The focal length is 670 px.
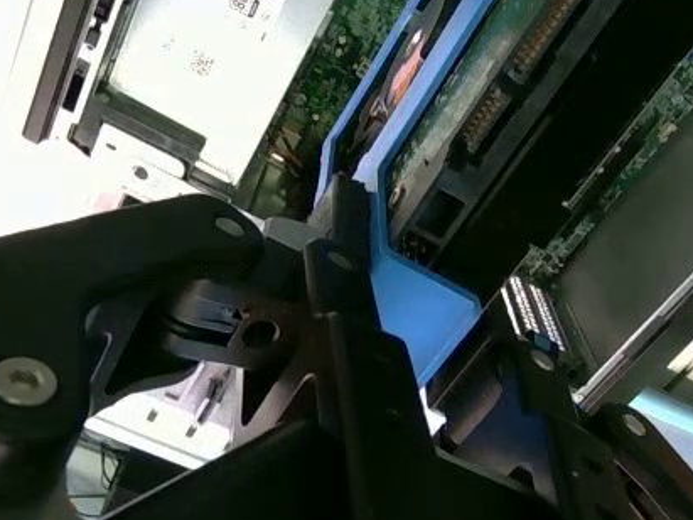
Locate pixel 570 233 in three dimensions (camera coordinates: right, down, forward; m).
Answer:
(0.170, -0.019, 0.504)

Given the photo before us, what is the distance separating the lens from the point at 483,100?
4.94 inches

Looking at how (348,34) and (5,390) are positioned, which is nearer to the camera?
(5,390)

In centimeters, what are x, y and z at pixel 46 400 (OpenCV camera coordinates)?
(-3.0, 1.4, 6.7)

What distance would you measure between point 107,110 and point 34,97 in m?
0.032

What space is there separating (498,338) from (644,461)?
0.035 meters

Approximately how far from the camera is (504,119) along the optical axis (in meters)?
0.125

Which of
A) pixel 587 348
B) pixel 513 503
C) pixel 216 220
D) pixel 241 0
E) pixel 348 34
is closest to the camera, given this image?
pixel 513 503

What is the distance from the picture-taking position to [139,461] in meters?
1.363

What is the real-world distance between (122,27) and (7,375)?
27.7cm

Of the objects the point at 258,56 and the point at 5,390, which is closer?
the point at 5,390

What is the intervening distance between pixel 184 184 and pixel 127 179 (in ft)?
0.093

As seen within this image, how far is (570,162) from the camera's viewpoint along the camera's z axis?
4.94 inches

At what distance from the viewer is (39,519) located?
0.066 meters

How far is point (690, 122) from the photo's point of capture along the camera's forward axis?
1.498 ft

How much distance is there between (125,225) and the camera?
9.7cm

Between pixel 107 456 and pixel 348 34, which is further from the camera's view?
pixel 107 456

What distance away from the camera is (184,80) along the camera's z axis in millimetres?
322

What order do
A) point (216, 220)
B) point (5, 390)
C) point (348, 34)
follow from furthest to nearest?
point (348, 34), point (216, 220), point (5, 390)

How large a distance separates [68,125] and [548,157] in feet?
0.872

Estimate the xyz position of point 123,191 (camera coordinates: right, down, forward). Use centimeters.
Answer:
(-15.7, -4.8, 47.6)

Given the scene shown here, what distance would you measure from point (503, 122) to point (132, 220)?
69mm

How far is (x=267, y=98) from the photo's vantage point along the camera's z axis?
325 millimetres
